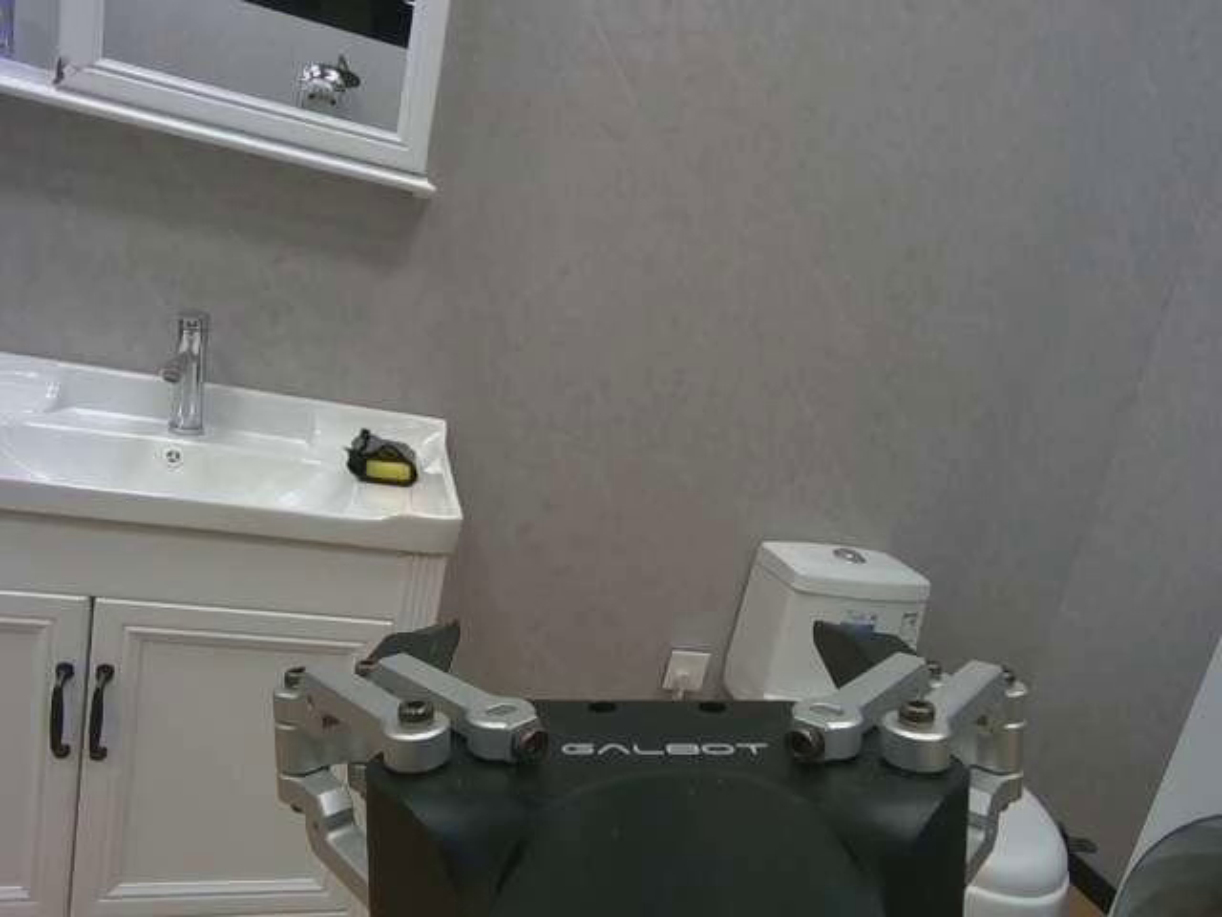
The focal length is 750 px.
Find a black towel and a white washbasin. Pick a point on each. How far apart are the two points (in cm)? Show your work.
Black towel: at (384, 461), depth ≈ 111.2 cm
White washbasin: at (289, 520), depth ≈ 83.7 cm
Offset across the image ≈ 7.3 cm
Depth offset = 111.2 − 83.7 = 27.5 cm
Straight-line distance = √(offset across the image² + depth offset²) = √(7.3² + 27.5²) = 28.5 cm
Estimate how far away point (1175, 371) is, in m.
1.65
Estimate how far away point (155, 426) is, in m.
1.16
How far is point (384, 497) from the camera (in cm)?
105.9
